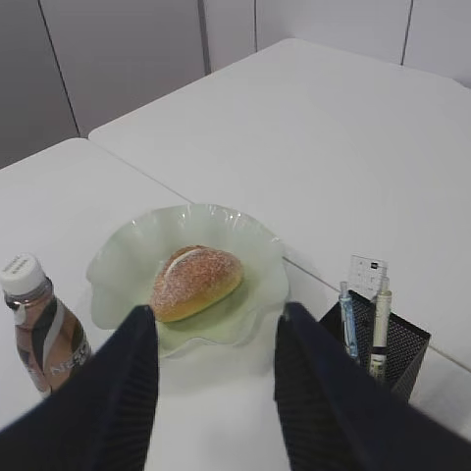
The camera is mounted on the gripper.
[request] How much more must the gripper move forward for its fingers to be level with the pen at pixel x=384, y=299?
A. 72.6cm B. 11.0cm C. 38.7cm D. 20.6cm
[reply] D
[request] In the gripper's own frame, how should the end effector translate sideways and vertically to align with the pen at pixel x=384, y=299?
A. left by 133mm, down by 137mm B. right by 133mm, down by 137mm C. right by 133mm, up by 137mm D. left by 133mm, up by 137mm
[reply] B
